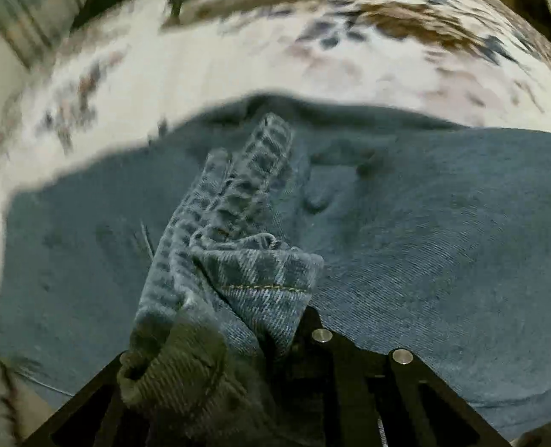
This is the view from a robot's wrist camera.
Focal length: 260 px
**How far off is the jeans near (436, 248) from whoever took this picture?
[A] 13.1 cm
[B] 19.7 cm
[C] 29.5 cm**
A

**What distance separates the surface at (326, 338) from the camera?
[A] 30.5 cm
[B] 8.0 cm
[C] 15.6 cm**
B

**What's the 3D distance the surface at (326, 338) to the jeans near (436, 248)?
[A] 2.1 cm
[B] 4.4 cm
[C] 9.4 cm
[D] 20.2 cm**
C

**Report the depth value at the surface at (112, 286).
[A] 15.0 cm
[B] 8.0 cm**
A

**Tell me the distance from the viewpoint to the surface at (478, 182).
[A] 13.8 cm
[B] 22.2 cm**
A

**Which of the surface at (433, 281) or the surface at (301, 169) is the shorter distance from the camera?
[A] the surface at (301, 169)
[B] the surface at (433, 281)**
B

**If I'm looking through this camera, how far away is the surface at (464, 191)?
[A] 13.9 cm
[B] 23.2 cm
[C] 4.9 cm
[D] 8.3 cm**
A

